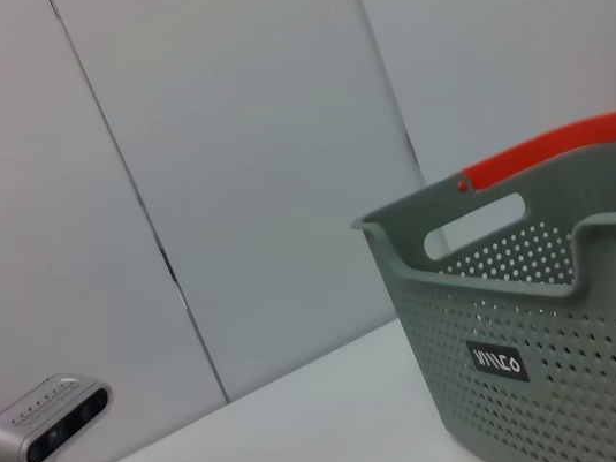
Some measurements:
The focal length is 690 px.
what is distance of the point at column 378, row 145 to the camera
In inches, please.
The depth is 37.1 inches.

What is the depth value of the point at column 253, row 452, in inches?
About 27.9 inches from the camera.

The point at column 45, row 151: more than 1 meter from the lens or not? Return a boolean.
false

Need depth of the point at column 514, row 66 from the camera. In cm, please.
It's about 75.0 centimeters away.

